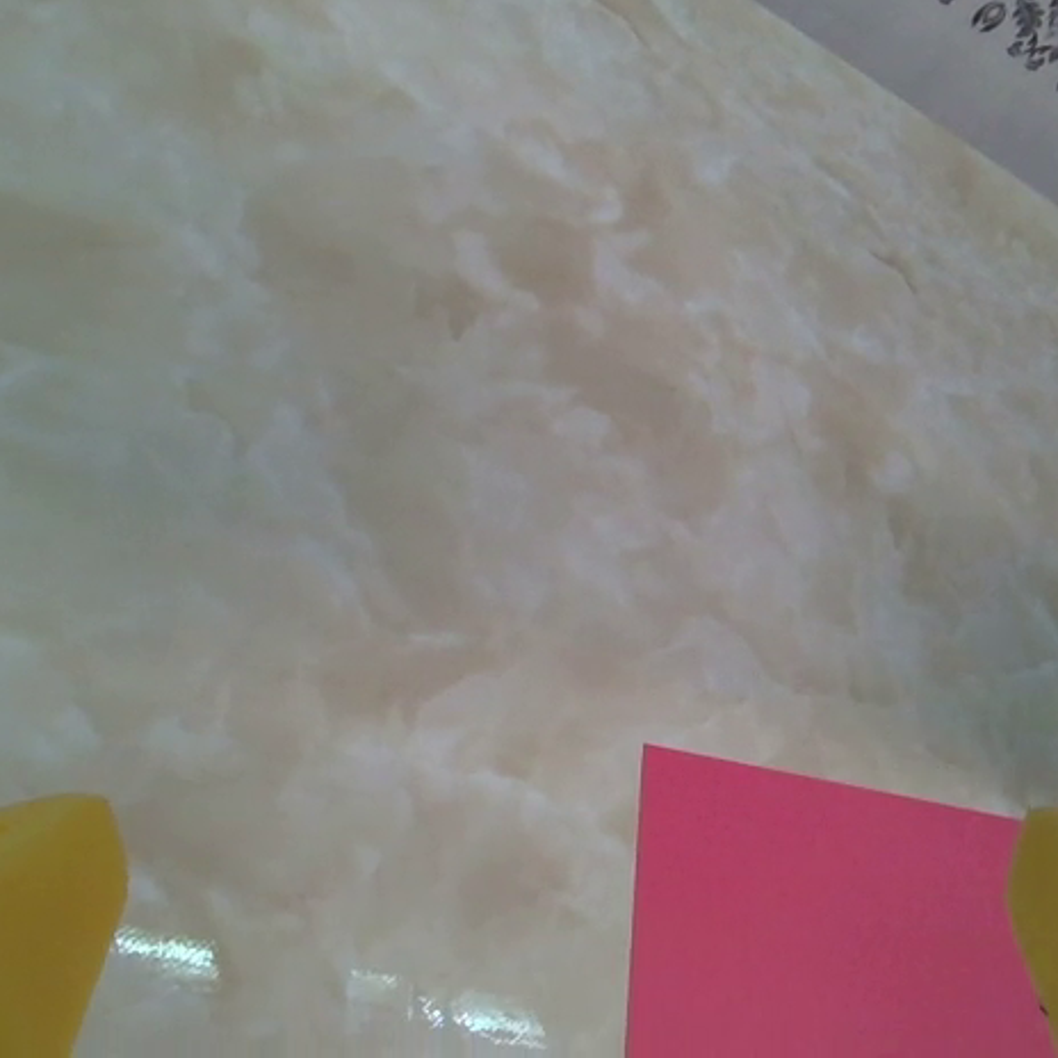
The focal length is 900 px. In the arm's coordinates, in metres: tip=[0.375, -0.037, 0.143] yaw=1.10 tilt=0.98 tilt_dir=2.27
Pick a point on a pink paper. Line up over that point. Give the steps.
Pink paper: pixel (819, 920)
Where the gripper would land: (264, 879)
Gap right in the image ≈ 0.157 m
Gap up in the image ≈ -0.008 m
Image right, in the arm's axes = (cos(yaw), sin(yaw)) = (cos(1.10), sin(1.10)) = (0.454, 0.891)
Image up, in the arm's axes = (-sin(yaw), cos(yaw)) = (-0.891, 0.454)
Move = gap right × image right + gap up × image up = 0.157 × (0.454, 0.891) + (-0.008) × (-0.891, 0.454) = (0.078, 0.136) m
Goal = tip + move = (0.375, -0.037) + (0.078, 0.136) = (0.453, 0.099) m
Length of the move = √(0.078² + 0.136²) = 0.157 m
Lined up already (within 0.02 m)? 0.157 ≥ 0.02, so no
